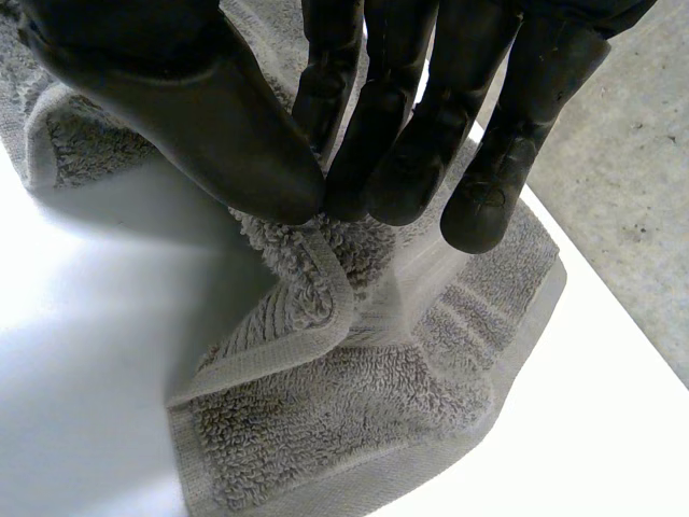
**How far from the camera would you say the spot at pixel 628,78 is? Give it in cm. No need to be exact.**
About 55 centimeters.

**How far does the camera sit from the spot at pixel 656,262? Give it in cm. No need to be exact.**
54 centimeters, roughly.

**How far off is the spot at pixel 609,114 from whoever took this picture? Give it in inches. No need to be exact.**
I'd say 22 inches.

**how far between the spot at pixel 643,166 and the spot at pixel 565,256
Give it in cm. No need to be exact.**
Around 16 centimeters.

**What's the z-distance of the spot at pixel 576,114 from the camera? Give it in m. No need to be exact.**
It's roughly 0.59 meters from the lens.

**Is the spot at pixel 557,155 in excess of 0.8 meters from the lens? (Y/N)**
N.

